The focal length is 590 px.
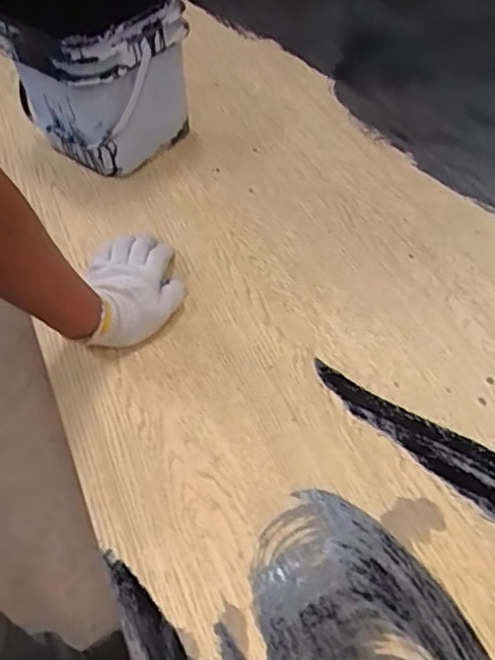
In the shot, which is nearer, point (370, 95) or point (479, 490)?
point (479, 490)

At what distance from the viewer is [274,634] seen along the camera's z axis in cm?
48.3

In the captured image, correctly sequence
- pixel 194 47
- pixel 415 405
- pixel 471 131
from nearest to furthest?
pixel 415 405
pixel 471 131
pixel 194 47

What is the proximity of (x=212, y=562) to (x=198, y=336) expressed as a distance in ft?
0.830

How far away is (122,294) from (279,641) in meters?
0.379

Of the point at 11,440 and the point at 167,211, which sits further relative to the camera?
the point at 11,440

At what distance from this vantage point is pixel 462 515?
53.2 centimetres

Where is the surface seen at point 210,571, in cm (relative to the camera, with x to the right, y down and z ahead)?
(-3.2, 21.1, 51.9)

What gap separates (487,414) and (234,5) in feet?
3.256

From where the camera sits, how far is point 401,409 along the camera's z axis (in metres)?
0.604

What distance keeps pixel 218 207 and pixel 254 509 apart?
425 mm

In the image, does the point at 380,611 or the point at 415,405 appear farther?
the point at 415,405

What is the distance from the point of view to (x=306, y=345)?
65.8 centimetres

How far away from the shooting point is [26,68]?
802 millimetres

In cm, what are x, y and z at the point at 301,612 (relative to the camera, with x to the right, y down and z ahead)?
(4.5, 23.6, 49.2)

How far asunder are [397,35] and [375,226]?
0.493 meters

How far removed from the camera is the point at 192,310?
701mm

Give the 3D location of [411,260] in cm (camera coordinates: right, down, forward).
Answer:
(20.4, -8.7, 73.0)

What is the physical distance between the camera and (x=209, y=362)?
65.2 centimetres

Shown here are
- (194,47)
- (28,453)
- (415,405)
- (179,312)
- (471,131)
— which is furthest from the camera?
(28,453)

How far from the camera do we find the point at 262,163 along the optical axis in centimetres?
86.2

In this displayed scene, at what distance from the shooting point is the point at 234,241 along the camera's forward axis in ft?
2.509

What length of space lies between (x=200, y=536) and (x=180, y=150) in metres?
0.573
